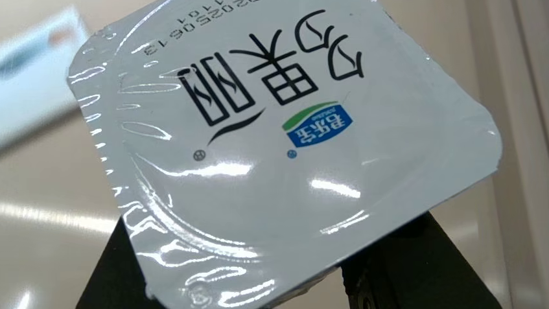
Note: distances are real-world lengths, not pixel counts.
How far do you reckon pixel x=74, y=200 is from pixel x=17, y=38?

15.5 cm

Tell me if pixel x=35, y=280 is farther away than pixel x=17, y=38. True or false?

False

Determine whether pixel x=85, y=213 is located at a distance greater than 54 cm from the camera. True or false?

False

